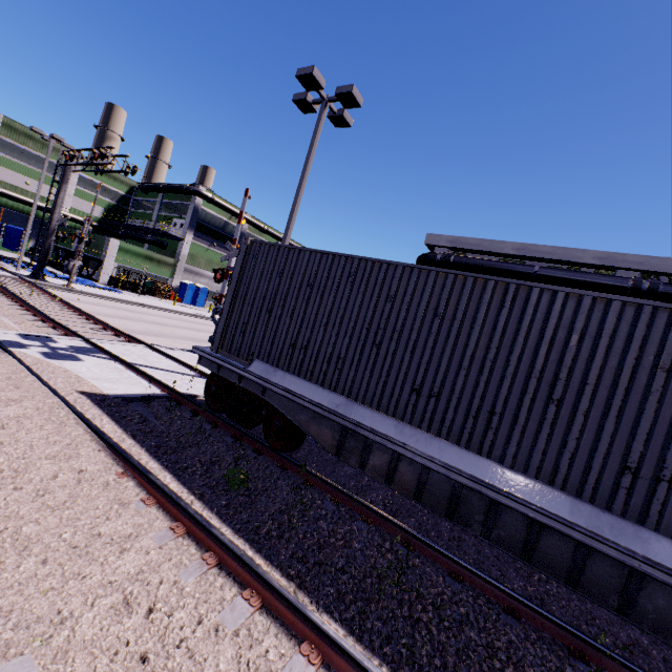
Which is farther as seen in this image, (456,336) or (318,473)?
(318,473)

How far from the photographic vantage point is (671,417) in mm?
3586

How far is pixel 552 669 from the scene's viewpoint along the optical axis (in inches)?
140

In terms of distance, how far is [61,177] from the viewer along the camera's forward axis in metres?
22.5

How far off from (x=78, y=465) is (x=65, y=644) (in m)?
2.55

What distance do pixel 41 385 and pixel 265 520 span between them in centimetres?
527

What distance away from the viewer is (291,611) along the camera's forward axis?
317 centimetres

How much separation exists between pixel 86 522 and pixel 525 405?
527 cm

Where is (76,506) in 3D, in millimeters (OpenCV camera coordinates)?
(-2944, 1933, 3807)

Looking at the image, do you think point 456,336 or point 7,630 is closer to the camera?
point 7,630

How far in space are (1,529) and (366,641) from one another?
3676 mm

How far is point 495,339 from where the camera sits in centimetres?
455

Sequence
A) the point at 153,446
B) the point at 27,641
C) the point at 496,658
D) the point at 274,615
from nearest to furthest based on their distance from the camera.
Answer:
the point at 27,641
the point at 274,615
the point at 496,658
the point at 153,446

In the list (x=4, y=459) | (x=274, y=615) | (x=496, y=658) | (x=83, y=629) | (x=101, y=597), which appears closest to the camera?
(x=83, y=629)

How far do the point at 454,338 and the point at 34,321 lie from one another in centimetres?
1460

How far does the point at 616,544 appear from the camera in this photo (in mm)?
3520

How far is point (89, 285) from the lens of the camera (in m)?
28.0

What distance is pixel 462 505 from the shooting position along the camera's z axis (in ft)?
14.5

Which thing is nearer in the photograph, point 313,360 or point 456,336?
point 456,336

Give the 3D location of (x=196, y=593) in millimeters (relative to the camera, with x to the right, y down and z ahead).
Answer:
(-1323, 2451, 3195)

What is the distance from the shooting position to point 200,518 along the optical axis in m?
3.93

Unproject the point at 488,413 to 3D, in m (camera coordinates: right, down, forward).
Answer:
(2.05, 1.04, 4.51)

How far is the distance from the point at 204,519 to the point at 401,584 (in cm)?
257
